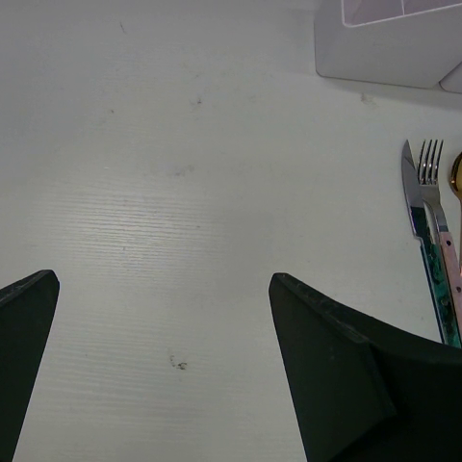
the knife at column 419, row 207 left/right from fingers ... 25 cm to the right
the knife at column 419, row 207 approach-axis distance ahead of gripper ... 19 cm
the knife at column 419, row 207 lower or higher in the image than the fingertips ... higher
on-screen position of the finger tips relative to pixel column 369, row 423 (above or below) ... above
